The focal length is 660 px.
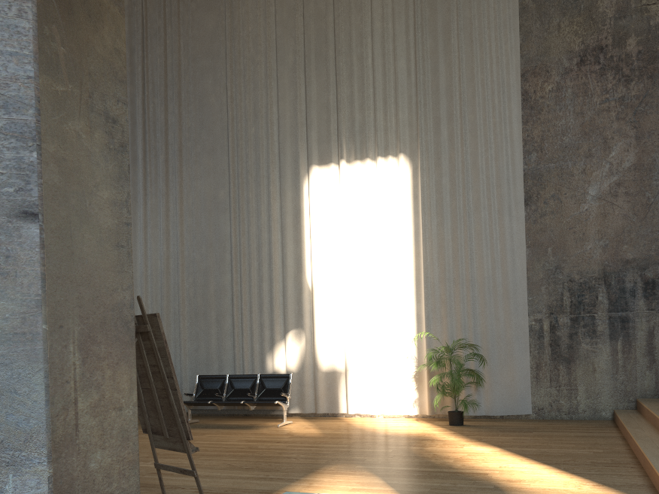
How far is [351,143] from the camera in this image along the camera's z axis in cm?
1181

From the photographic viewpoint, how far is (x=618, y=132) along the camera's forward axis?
10547mm

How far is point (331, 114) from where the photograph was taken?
472 inches

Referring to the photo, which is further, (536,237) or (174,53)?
(174,53)

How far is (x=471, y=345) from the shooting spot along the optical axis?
9.89m

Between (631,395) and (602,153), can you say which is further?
(602,153)

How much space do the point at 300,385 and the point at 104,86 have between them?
26.3 feet

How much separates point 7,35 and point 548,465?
19.4ft

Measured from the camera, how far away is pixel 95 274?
4.03 meters

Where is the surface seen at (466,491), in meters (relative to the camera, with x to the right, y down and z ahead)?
(1.17, 2.05, 5.38)

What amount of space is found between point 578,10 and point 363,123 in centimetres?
366

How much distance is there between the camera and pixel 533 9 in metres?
11.2

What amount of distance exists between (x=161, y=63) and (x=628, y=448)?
417 inches

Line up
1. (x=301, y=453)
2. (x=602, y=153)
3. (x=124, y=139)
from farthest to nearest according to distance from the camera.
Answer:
(x=602, y=153), (x=301, y=453), (x=124, y=139)

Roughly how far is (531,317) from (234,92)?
671 cm

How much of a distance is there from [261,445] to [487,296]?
4.51 meters

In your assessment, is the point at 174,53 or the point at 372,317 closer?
the point at 372,317

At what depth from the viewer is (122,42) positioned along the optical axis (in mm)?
4593

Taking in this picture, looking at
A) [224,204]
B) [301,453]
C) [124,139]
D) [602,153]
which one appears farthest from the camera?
[224,204]

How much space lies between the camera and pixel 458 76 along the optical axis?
37.2 ft

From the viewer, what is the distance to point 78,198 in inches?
157

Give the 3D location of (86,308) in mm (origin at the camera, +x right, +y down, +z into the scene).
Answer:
(-1456, 365, 3910)

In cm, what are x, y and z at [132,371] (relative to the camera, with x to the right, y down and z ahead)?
(-130, 82, 426)
